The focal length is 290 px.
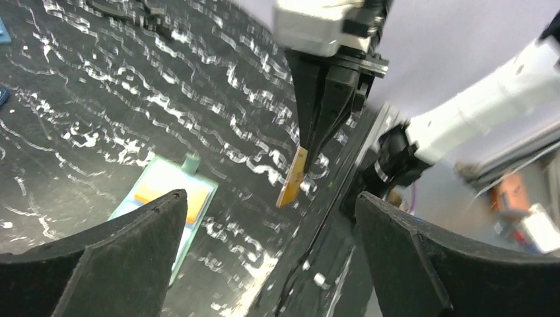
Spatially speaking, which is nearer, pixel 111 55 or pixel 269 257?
pixel 269 257

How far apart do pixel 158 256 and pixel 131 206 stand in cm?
29.2

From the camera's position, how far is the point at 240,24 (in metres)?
0.699

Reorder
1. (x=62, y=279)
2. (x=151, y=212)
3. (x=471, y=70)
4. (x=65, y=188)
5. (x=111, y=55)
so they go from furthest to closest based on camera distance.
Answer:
(x=471, y=70), (x=111, y=55), (x=65, y=188), (x=151, y=212), (x=62, y=279)

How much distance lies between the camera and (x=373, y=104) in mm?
763

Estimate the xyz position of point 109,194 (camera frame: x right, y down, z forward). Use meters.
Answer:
(-0.216, 0.044, 0.371)

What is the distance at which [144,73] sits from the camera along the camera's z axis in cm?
49.9

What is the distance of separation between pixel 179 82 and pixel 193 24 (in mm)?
189

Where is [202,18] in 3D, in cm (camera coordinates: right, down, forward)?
(-16.6, -32.6, 65.0)

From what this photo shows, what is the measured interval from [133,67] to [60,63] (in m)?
0.104

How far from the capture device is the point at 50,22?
1.560ft

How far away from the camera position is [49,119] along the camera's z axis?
390mm

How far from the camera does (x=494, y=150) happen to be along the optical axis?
0.695m

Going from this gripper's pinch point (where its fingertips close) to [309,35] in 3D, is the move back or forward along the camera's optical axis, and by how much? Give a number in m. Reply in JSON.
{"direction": "forward", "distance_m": 0.020}

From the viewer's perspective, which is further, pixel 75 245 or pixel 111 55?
pixel 111 55

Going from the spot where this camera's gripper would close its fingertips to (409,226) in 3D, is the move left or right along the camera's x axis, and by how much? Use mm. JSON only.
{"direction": "right", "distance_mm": 47}

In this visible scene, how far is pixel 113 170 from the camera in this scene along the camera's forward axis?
0.389 metres

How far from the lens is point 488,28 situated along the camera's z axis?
0.553m

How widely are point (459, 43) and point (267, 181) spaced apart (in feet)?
1.645

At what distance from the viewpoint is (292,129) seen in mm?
579

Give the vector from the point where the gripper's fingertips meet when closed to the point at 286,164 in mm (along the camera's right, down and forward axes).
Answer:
(25, -13, 374)

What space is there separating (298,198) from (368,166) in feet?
0.529

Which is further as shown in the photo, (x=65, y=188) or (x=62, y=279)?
(x=65, y=188)

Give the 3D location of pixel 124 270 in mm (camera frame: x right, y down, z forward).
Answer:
(-46, 33, 87)

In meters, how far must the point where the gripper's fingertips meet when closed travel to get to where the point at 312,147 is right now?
0.134

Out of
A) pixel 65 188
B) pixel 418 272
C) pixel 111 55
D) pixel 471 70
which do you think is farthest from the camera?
pixel 471 70

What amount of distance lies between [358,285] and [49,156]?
47.6cm
